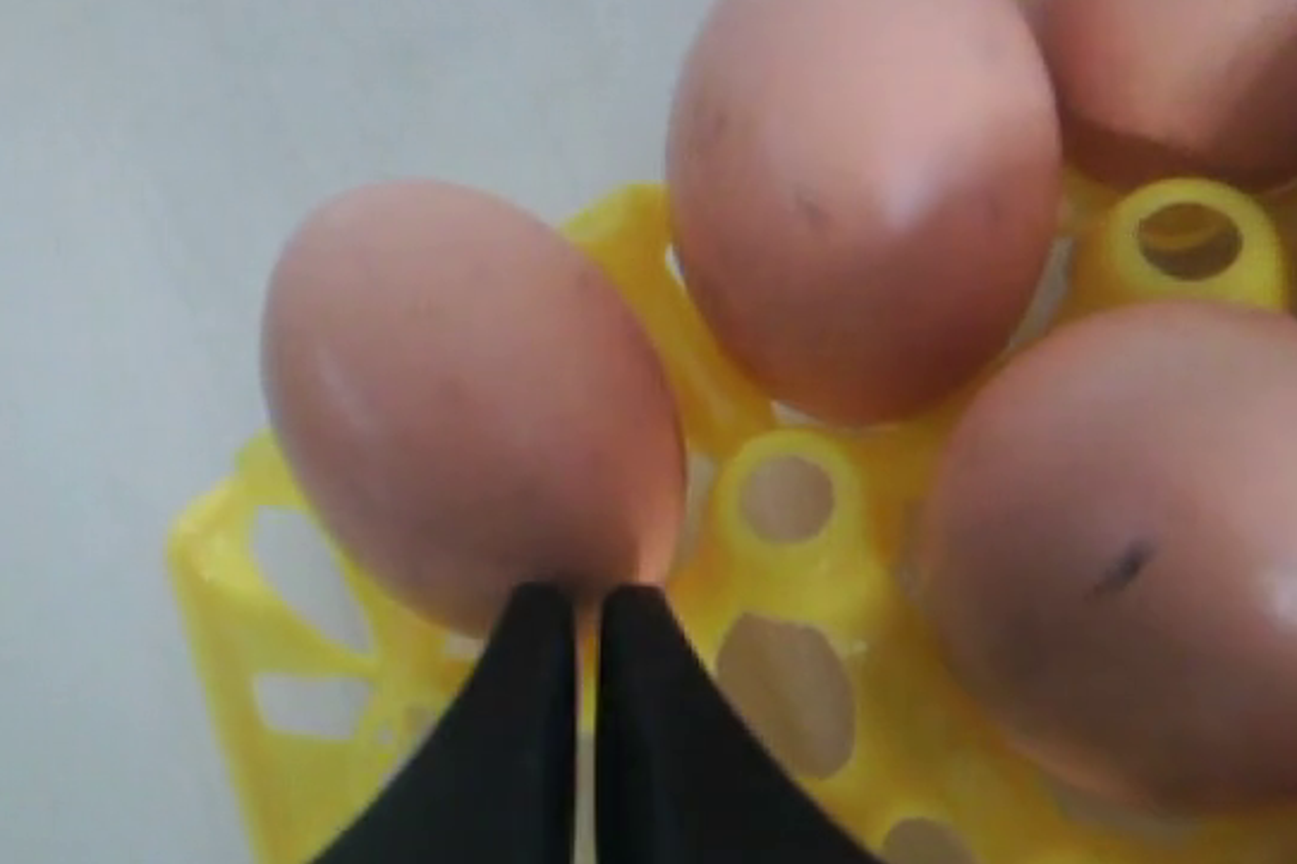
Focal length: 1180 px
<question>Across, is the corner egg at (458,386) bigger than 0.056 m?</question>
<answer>Nope</answer>
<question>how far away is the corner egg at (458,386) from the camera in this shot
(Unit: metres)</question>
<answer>0.11 m</answer>
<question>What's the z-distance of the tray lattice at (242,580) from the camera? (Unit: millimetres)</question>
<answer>158 mm</answer>
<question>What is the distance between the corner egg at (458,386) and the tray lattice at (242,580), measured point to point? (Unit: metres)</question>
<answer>0.06 m</answer>
